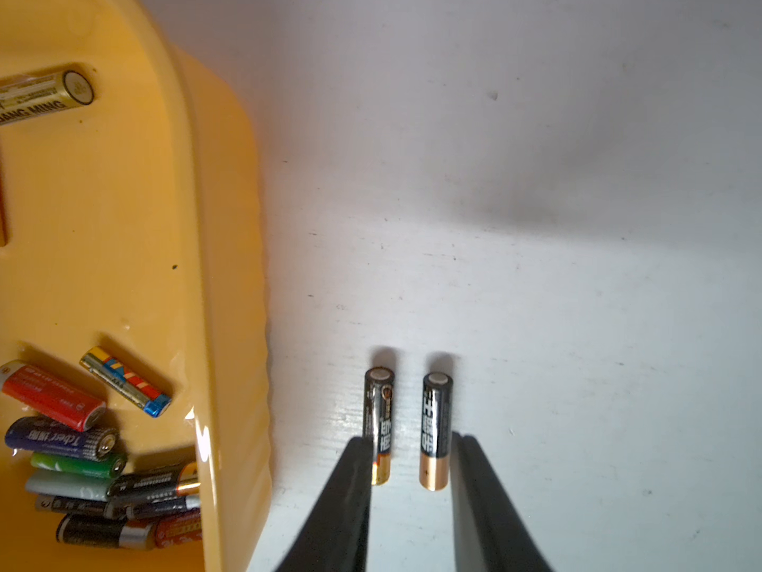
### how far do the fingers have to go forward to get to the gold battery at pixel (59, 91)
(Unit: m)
Roughly 0.093 meters ahead of the tips.

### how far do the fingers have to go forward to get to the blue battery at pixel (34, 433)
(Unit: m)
Roughly 0.052 meters ahead of the tips.

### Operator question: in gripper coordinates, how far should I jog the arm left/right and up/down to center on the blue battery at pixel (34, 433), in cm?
Move the gripper 17.8 centimeters to the left and 6.0 centimeters down.

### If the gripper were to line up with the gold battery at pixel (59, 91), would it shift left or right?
Going by the photo, left.

